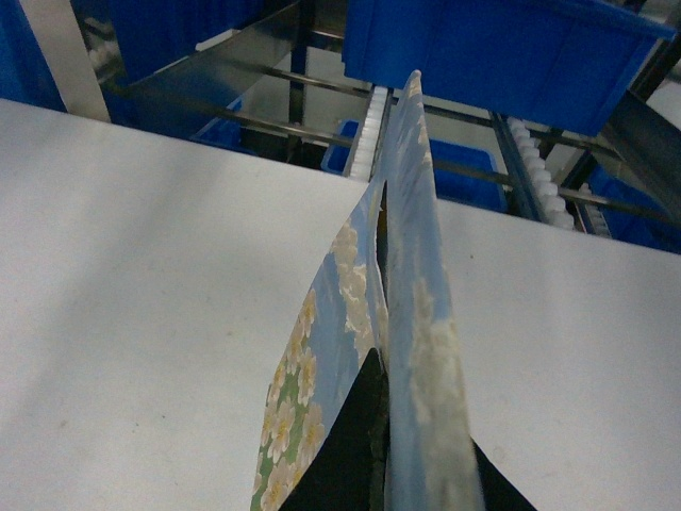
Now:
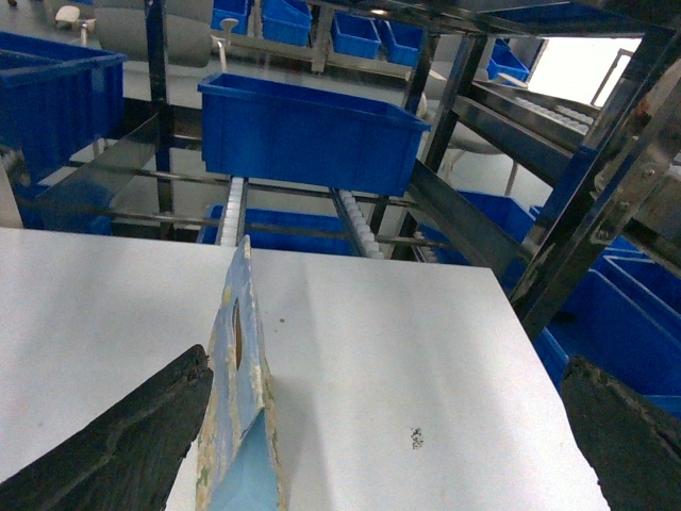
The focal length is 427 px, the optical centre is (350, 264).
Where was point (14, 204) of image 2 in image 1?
[99, 91]
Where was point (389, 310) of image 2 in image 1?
[601, 325]
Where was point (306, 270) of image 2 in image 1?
[471, 232]
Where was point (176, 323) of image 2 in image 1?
[272, 291]
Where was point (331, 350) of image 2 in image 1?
[502, 383]
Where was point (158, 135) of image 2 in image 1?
[296, 29]
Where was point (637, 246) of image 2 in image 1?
out of view
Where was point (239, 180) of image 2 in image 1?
[383, 91]
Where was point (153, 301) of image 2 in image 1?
[247, 251]
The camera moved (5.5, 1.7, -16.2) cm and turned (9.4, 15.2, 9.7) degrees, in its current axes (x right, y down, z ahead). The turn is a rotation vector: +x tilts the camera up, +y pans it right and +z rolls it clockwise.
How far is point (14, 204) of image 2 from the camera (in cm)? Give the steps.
Match in image 1: (99, 91)
Lens distortion: small
Without the rotation = (99, 91) rotated by (-9.4, -15.2, -9.7) degrees = (-94, 200)
Disparity in x = -94 − 14 = -108 px
Pixels from centre = -94 − 350 = -444 px
Depth = (focal length × move right − pixels from centre × move ahead) ÷ disparity = (427 × 5.5 − (-444) × (-16.2)) ÷ (-108) = (2348.5 − 7192.8) ÷ (-108) = -4844.3 ÷ (-108) = 44.9 cm
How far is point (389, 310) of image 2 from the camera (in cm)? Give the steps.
Match in image 1: (601, 325)
Lens distortion: small
Without the rotation = (601, 325) rotated by (-9.4, -15.2, -9.7) degrees = (483, 357)
Disparity in x = 483 − 389 = 94 px
Pixels from centre = 483 − 350 = 133 px
Depth = (focal length × move right − pixels from centre × move ahead) ÷ disparity = (427 × 5.5 − 133 × (-16.2)) ÷ 94 = (2348.5 − (-2154.6)) ÷ 94 = 4503.1 ÷ 94 = 47.9 cm
